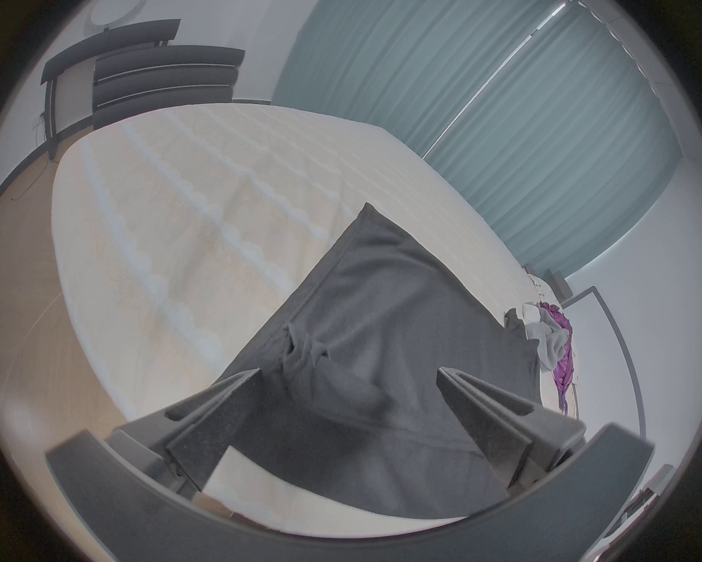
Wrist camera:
point (328, 434) range from camera	10 centimetres
point (267, 373) z-depth	11 centimetres
depth at point (266, 170)	23 centimetres
closest between point (491, 162) and point (189, 268)	point (189, 268)
lens-to-point (276, 163) distance	25 centimetres
camera depth of point (350, 104)	126 centimetres
line length point (189, 268) to point (350, 104)	188 centimetres
